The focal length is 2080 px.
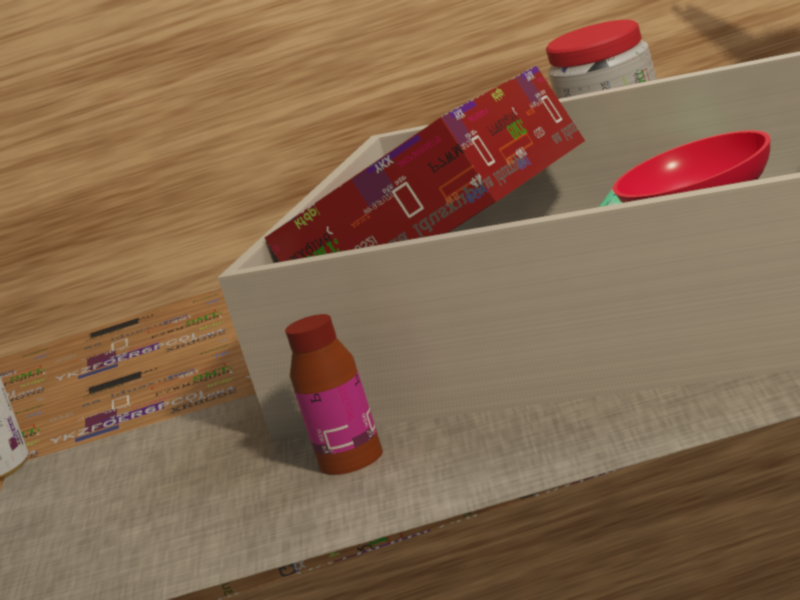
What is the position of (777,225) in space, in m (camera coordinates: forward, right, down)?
(1.231, 0.223, -0.044)

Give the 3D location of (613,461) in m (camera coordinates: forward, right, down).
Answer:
(1.213, 0.124, 0.094)

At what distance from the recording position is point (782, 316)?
4.109ft

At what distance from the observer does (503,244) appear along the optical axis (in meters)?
1.296

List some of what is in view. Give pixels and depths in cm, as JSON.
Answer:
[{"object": "bottle", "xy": [331, 397], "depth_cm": 129.8}]

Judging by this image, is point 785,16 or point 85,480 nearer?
point 85,480

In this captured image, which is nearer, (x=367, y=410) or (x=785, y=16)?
(x=367, y=410)

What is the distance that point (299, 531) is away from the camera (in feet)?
4.097

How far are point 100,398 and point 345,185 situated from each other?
33.1 cm

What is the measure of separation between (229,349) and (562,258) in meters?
0.420

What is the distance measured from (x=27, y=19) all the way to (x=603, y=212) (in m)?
0.746

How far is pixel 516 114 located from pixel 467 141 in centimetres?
9.7

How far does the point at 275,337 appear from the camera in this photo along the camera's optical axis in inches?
54.22

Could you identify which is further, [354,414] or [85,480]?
[85,480]

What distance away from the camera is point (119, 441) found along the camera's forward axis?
58.94 inches

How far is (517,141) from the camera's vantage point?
1423 mm

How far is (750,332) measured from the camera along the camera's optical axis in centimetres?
126.3

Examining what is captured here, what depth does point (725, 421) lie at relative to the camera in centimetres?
122.1
